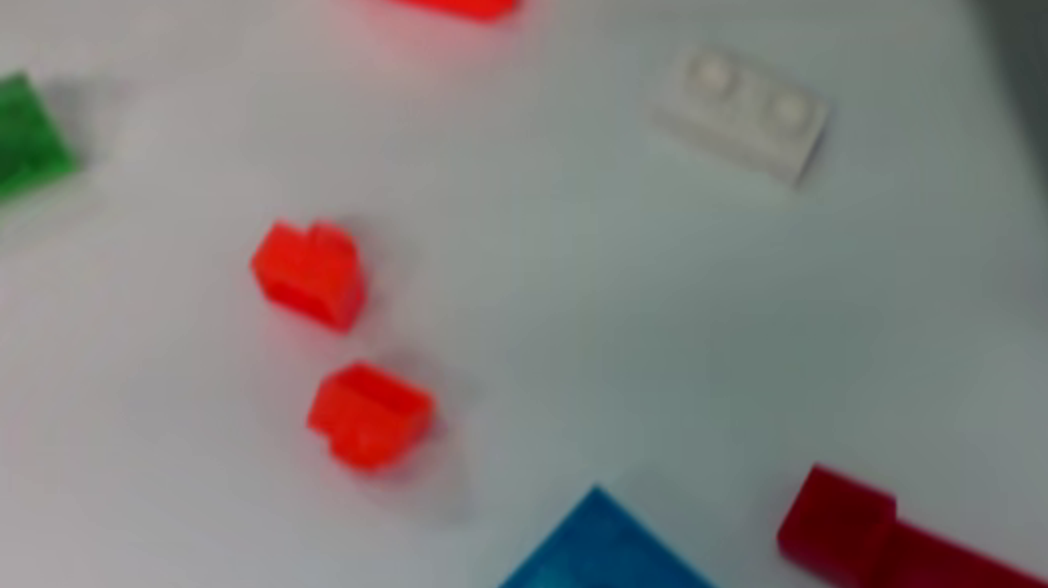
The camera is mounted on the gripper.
Is the white block small enough across to fit a 0.3 in opening? Yes or no? Answer: no
Quick one: depth of the white block? In inches, please. Reply in plain English. Answer: Around 9.1 in.
How long is the white block physically? In inches, please. Reply in plain English. Answer: 1.2 in or so.
